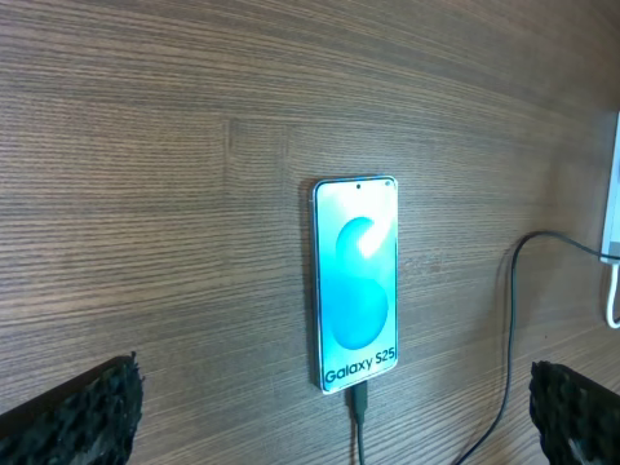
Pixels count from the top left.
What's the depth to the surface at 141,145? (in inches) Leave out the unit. 8.3
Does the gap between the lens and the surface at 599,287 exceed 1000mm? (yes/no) No
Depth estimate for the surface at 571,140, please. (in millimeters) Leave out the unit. 446
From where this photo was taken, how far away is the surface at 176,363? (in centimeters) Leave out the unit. 23.3
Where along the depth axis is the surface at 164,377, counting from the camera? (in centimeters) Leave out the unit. 23.1
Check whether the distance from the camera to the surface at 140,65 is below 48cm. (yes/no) Yes
